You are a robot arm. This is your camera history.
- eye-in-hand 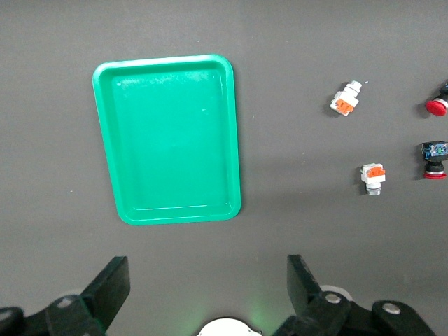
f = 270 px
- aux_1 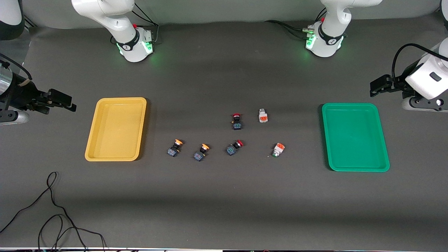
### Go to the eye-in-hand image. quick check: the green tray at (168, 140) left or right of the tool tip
left

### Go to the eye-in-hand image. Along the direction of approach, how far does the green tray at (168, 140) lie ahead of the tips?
406mm

